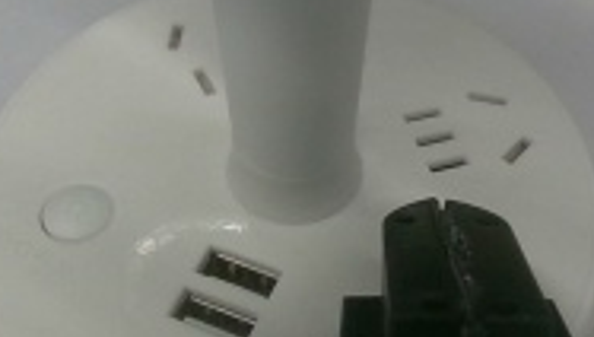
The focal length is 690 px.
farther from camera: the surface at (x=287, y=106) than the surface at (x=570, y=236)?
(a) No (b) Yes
a
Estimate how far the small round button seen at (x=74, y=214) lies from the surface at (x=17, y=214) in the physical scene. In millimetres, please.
10 millimeters
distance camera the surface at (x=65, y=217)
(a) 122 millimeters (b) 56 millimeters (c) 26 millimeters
a
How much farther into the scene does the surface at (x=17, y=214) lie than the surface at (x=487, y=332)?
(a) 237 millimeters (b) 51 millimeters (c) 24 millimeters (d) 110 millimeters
b
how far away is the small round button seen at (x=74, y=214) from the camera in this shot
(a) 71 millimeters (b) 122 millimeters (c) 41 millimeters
b
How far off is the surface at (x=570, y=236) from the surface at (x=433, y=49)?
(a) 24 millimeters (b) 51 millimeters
b
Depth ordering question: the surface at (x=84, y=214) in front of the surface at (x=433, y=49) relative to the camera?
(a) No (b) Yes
b
